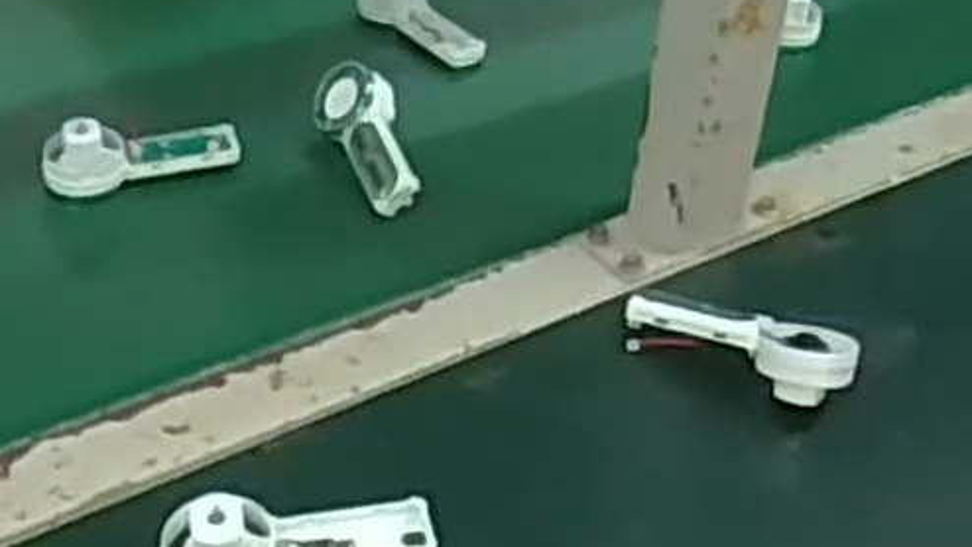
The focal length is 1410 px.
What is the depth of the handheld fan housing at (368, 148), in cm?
70.7
